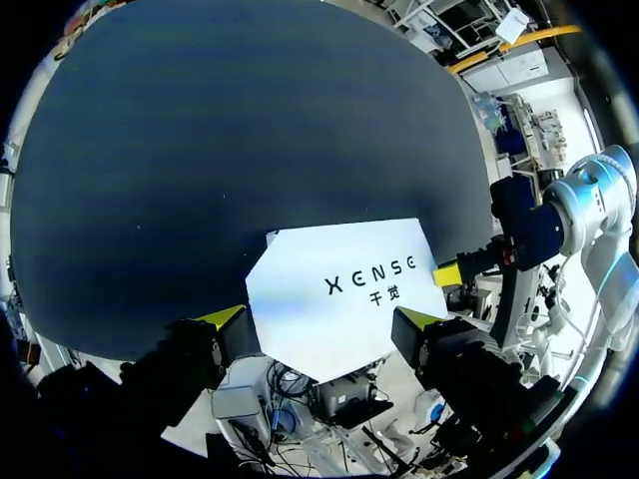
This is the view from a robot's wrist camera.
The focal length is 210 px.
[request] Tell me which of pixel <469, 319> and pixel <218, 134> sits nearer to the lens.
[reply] pixel <218, 134>
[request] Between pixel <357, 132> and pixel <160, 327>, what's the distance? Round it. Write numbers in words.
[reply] thirty-six centimetres
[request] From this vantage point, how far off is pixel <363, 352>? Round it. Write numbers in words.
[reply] eighteen centimetres
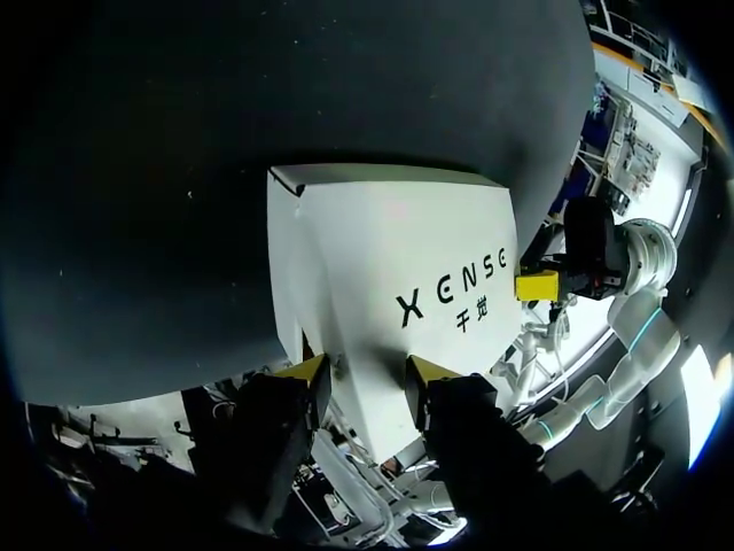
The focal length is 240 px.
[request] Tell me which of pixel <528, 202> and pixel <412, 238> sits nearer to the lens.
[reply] pixel <412, 238>
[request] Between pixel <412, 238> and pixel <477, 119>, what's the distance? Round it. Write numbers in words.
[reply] fifteen centimetres
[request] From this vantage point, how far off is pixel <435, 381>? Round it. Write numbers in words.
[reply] eight centimetres
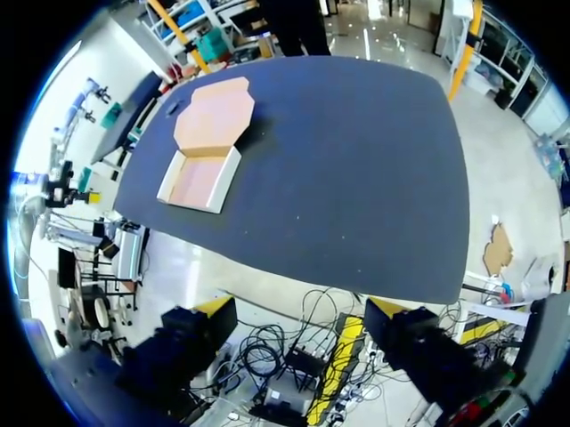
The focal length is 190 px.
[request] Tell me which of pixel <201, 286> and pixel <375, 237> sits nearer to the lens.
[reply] pixel <375, 237>
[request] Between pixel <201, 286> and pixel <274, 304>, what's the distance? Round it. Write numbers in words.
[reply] fifty-seven centimetres
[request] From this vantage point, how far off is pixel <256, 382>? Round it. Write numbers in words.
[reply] eighty-one centimetres
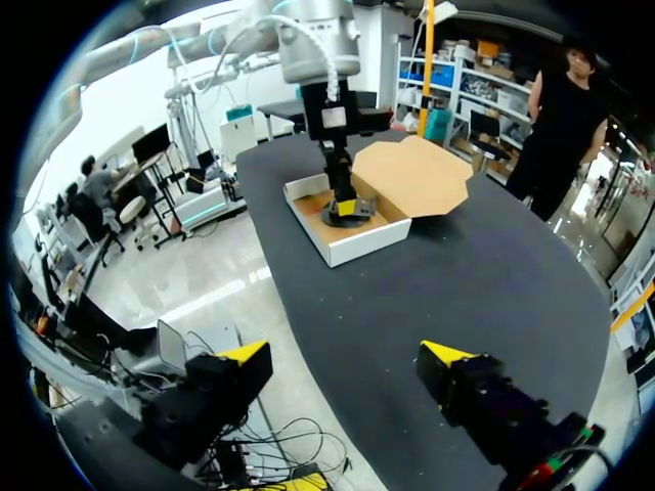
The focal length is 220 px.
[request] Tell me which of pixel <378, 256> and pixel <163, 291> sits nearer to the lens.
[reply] pixel <378, 256>
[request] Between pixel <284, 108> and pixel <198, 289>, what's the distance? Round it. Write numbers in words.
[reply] one hundred fifty centimetres
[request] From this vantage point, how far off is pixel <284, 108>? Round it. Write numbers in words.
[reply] one hundred thirty-six centimetres
